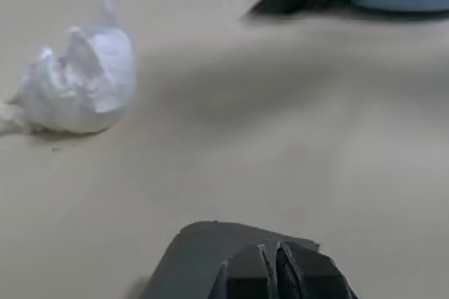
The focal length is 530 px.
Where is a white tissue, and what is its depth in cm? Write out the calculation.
Pixel: (79, 91)
Edge pixels: (29, 129), (130, 40)
Size in pixels = √((130 − 29)² + (129 − 40)²) = 135 px
True size ≈ 7.1 cm
Distance from the camera = focal length × true size / size in pixels = 530 × 7.1 / 135 = 27.9 cm
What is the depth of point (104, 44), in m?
0.269
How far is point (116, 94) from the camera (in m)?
0.275
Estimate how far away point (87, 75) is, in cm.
26.7
